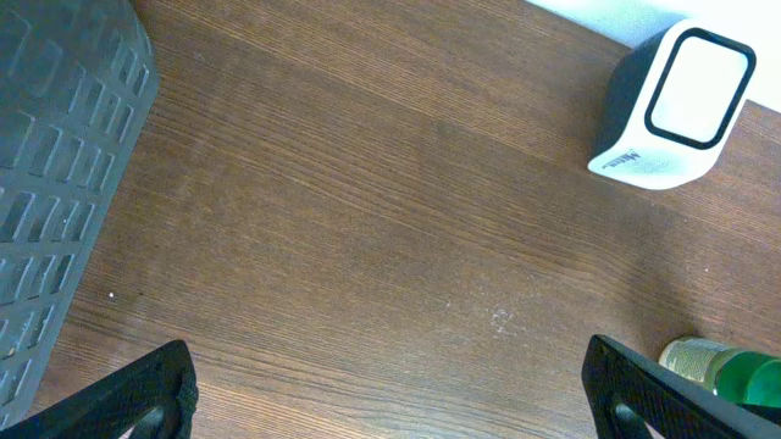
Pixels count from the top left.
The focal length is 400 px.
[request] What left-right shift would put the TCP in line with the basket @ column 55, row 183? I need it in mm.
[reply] Left by 193 millimetres
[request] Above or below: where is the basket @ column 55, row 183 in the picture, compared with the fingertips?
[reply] Above
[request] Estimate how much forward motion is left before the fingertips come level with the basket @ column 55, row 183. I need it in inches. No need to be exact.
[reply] 5 inches
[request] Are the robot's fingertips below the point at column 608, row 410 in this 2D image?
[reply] No
